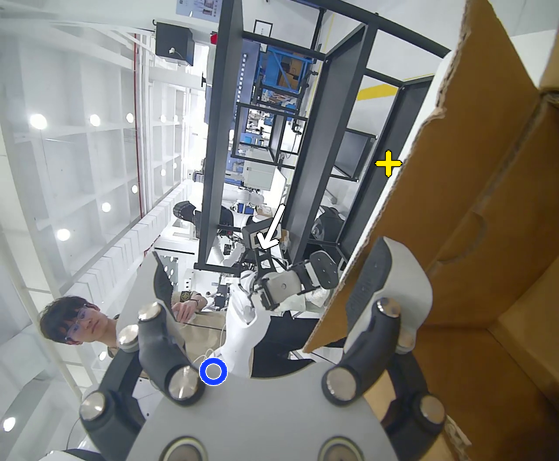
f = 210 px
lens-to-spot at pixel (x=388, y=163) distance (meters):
0.851
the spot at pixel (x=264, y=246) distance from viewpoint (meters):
0.386
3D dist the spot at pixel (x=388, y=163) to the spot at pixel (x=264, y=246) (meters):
0.739
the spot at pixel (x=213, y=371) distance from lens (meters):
0.064
